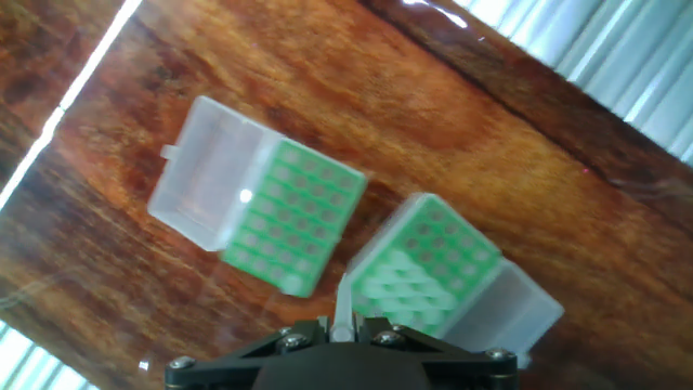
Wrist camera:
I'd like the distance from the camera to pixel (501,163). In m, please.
approx. 0.555 m

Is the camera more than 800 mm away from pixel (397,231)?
no

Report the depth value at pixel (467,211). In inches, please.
approx. 22.0 in

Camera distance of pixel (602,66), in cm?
approx. 54.9 cm

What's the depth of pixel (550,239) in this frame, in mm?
approx. 559 mm

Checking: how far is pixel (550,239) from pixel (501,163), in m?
approx. 0.104 m

